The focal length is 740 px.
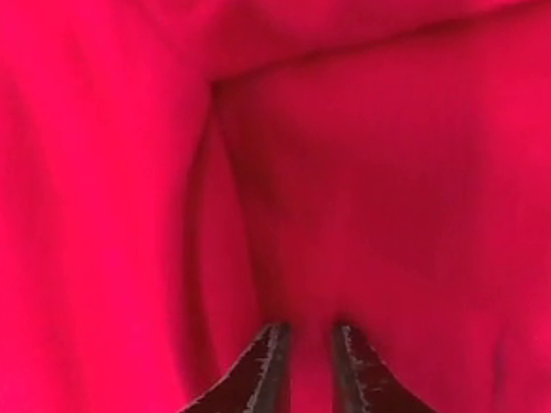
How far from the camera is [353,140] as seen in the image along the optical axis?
13.5 centimetres

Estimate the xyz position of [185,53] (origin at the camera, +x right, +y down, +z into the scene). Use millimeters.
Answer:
(-16, -28, 139)

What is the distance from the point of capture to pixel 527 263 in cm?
13.4

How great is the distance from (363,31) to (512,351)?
6.7cm

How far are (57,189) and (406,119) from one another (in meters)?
0.073

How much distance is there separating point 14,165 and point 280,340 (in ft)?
0.225

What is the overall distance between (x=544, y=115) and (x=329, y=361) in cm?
6.2

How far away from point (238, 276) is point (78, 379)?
4.6cm

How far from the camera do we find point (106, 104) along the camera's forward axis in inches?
5.69

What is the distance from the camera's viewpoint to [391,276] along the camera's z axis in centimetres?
14.0

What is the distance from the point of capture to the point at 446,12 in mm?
126

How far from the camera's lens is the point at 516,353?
0.139 metres

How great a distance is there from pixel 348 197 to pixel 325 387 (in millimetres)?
40

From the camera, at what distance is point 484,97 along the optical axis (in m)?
0.128

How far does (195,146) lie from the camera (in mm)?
142

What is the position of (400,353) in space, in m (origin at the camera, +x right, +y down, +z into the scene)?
(0.025, 0.029, 0.142)

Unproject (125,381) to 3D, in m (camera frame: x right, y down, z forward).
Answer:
(-0.032, 0.038, 0.160)

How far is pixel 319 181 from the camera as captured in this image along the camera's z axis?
140 millimetres
